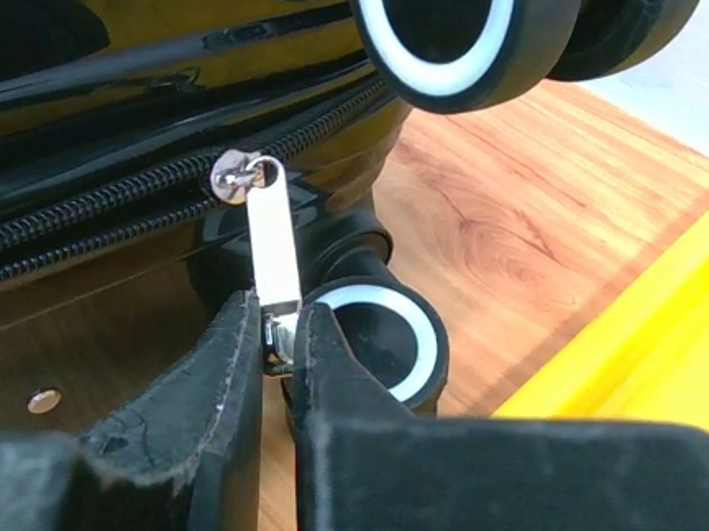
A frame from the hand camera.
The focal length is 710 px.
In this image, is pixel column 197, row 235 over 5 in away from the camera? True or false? True.
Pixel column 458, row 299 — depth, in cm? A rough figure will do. Close to 31 cm.
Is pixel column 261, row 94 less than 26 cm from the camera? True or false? True.
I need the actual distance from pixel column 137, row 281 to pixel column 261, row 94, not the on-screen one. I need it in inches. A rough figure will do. roughly 2 in
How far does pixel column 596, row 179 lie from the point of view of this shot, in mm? It's roughly 374 mm from the lens.
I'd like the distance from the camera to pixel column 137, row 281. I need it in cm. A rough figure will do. That's 18 cm.
